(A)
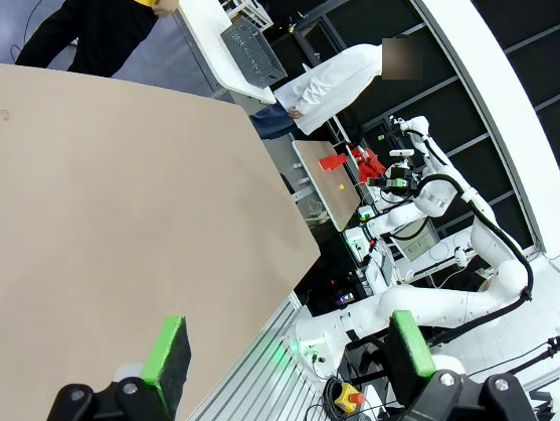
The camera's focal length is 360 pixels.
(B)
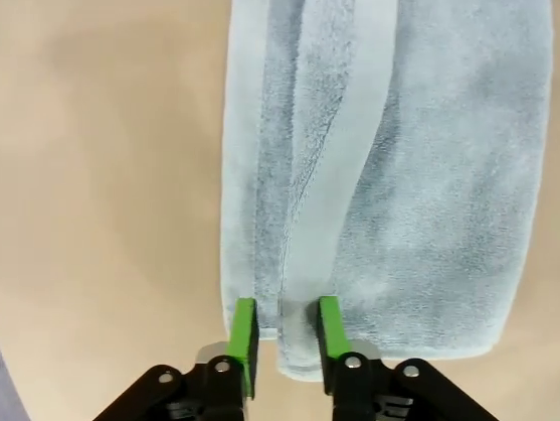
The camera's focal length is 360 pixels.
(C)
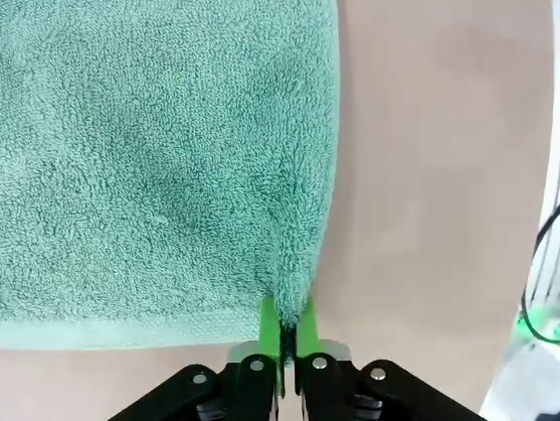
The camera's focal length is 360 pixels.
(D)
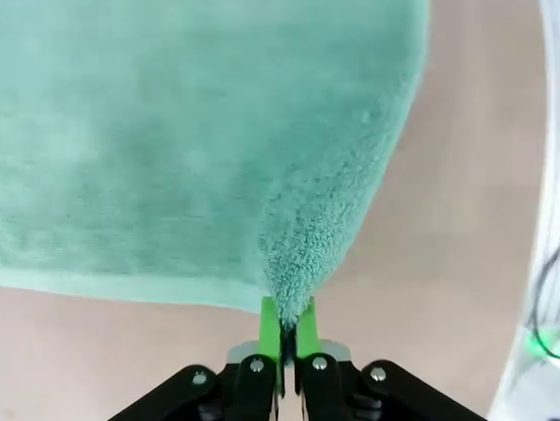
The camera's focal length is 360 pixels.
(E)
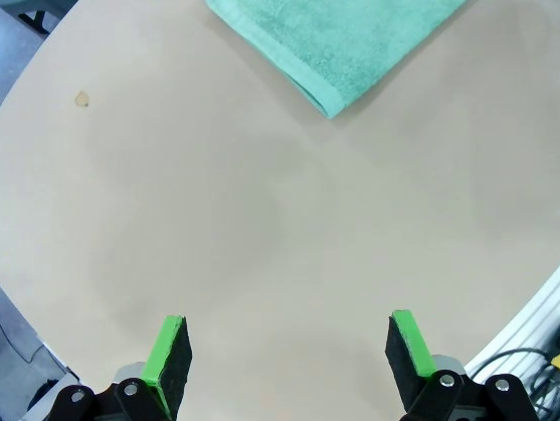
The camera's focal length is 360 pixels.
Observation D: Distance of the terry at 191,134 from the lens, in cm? 22
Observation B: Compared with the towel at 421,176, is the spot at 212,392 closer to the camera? yes
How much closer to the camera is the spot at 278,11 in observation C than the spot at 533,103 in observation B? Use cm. 4
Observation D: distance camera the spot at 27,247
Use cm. 23
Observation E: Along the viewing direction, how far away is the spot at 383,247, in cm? 33
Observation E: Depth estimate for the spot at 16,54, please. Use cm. 118
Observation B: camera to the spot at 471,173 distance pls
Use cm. 17
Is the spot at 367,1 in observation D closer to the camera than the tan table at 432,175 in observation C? no
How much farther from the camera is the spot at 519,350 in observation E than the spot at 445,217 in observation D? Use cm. 24
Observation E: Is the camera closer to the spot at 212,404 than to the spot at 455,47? no
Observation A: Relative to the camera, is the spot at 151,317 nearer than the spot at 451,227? yes
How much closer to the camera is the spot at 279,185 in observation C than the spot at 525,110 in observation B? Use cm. 2
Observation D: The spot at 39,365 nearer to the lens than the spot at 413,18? no
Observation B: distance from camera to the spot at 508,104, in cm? 16
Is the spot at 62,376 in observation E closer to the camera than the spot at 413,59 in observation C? no
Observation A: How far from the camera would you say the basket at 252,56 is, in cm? 154
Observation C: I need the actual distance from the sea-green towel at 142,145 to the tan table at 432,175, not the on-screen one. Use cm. 12
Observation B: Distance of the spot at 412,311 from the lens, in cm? 18
